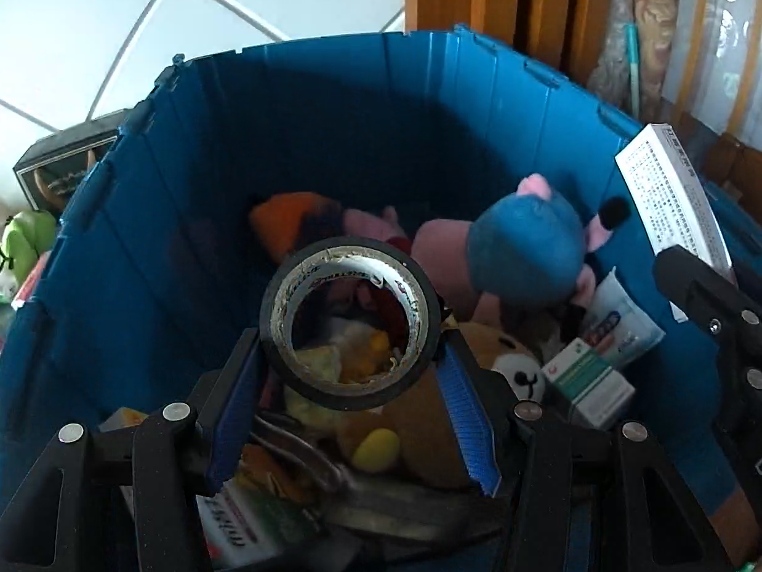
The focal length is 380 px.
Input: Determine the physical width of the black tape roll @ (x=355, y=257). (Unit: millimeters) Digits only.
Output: 52
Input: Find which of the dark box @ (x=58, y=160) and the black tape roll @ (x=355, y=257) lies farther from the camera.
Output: dark box
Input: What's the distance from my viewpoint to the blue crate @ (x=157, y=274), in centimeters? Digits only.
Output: 24.1
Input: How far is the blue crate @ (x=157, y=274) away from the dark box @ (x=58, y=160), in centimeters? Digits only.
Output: 55.2
